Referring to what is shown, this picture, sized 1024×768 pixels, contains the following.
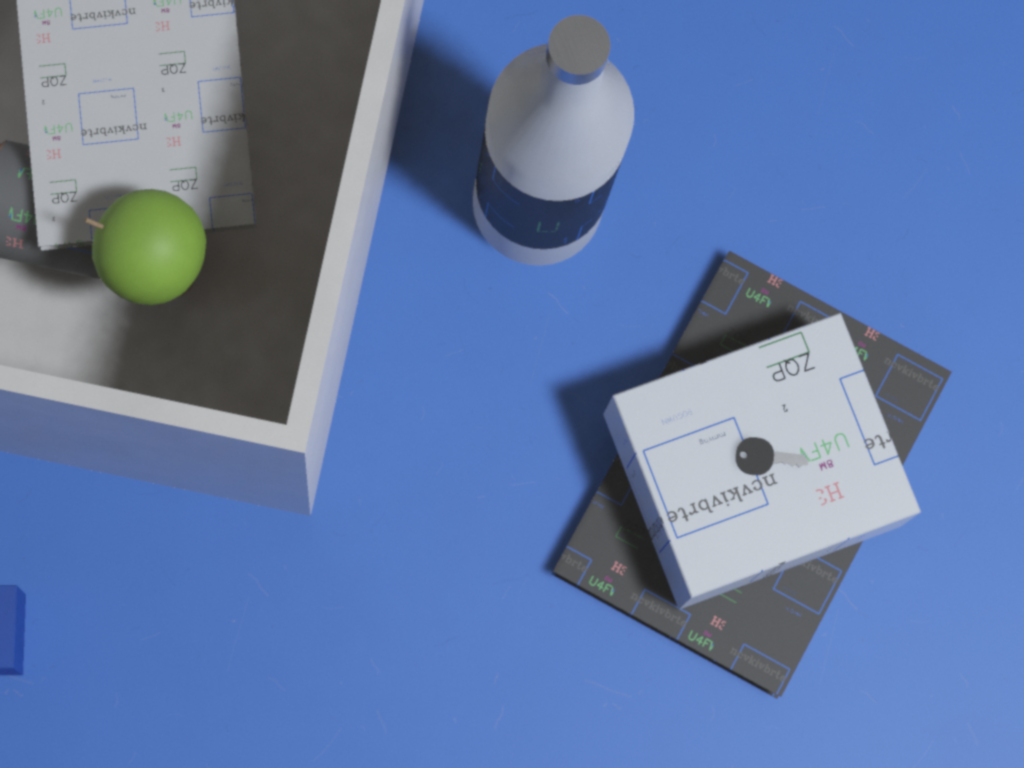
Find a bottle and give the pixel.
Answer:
(552,145)

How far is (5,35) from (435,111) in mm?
255

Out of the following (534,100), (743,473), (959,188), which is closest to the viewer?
(534,100)

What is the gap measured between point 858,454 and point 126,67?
458 mm

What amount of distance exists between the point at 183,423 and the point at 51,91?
267 mm

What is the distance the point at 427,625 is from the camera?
1.594 m

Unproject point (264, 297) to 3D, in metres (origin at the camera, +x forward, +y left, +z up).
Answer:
(1.621, 0.143, 0.050)

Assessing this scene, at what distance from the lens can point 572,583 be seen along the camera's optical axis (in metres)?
1.602

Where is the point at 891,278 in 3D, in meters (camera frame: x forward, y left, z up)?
(1.648, -0.222, 0.062)

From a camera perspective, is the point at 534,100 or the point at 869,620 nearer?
the point at 534,100

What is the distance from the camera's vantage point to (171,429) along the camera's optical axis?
139.9 cm

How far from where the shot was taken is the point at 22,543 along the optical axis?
1.590 m

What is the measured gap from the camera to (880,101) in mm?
1668

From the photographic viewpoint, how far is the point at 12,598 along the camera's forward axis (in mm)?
1538

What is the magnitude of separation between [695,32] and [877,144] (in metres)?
0.127

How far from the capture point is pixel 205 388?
160.9 centimetres

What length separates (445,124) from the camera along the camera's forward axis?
1650 mm

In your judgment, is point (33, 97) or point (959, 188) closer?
point (33, 97)
